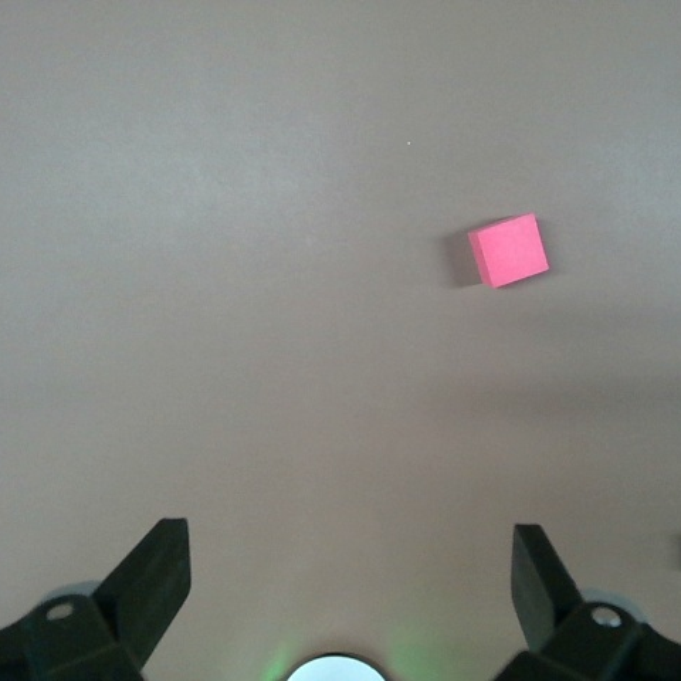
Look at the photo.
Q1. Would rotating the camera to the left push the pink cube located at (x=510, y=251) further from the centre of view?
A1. Yes.

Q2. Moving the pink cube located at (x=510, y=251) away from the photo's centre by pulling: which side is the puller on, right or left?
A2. Right.

